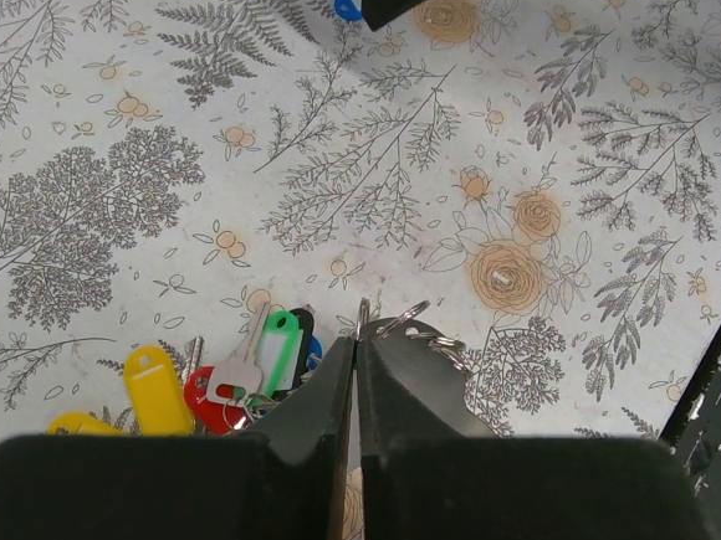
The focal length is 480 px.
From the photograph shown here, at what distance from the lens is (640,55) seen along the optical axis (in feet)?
1.015

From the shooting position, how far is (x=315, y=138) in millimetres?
267

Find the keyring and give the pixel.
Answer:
(400, 320)

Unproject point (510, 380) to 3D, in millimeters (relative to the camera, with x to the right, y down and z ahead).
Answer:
(74, 55, 236)

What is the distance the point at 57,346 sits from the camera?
0.220m

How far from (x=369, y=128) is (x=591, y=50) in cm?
15.7

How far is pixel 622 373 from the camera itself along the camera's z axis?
0.795 feet

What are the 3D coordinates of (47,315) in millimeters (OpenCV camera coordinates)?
(-146, 22, 224)

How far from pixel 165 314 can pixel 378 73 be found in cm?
17.9

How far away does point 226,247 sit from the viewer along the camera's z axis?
24.3cm

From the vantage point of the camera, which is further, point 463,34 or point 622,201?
point 463,34

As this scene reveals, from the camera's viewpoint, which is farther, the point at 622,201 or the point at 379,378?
the point at 622,201

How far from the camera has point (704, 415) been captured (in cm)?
23.8

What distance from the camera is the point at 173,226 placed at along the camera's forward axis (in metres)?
0.244

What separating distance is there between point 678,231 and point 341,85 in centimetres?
20.9

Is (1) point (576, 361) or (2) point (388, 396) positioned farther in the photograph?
(1) point (576, 361)

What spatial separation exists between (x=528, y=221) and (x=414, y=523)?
0.253 m

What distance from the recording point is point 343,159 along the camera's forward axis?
26.5 cm
